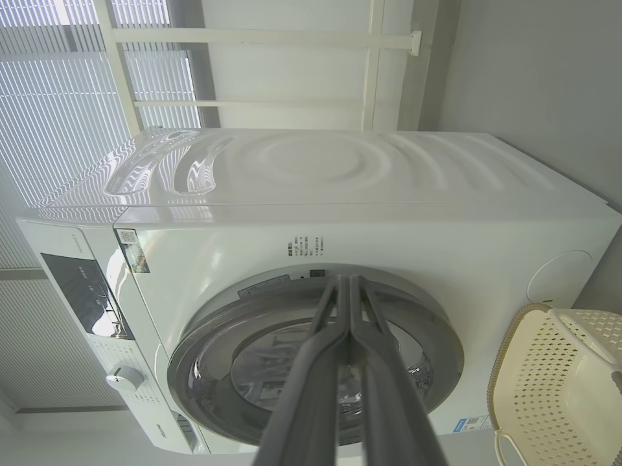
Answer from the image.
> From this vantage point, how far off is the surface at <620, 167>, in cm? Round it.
45 centimetres
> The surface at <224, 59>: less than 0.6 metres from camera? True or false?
False
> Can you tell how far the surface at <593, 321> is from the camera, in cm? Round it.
39 centimetres
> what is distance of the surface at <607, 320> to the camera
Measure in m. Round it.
0.40 metres
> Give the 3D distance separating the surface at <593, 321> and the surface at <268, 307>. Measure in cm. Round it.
44 centimetres
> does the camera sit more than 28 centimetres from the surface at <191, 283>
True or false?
True
